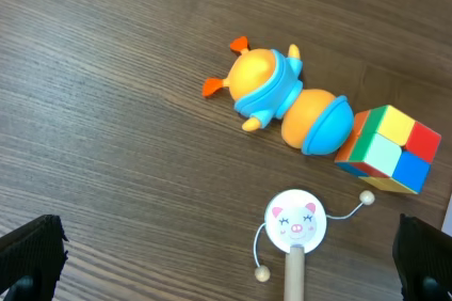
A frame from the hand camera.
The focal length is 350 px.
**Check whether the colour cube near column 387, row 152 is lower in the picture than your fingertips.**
No.

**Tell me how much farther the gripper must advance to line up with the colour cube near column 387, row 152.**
143 millimetres more.

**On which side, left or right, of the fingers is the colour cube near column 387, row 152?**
Right, as far as I can tell.

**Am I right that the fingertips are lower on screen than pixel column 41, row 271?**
No.

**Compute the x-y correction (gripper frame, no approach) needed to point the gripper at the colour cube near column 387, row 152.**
Move 115 millimetres right and 67 millimetres down.

